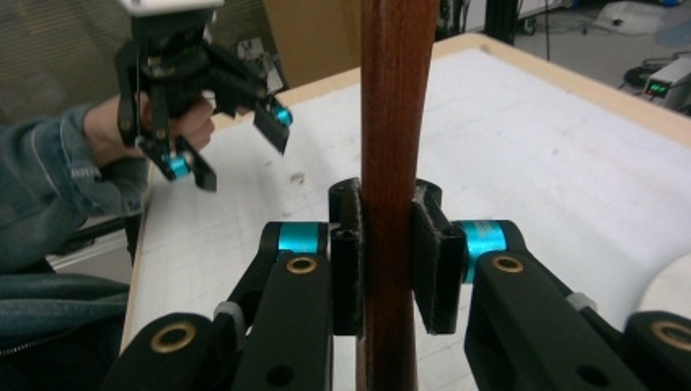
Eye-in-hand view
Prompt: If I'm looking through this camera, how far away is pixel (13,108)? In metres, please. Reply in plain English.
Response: Pixel (13,108) is at a depth of 2.174 metres.

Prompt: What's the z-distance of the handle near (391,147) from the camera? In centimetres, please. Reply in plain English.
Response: The handle near (391,147) sits 8.2 centimetres from the camera.

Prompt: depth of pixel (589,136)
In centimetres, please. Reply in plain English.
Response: From the lens, pixel (589,136) is about 35.2 centimetres away.

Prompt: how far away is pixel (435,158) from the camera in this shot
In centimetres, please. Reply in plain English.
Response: The depth of pixel (435,158) is 37.0 centimetres.

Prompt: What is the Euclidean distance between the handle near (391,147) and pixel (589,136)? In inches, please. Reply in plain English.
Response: The distance separating the handle near (391,147) and pixel (589,136) is roughly 14.2 inches.

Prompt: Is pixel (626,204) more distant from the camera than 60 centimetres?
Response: no

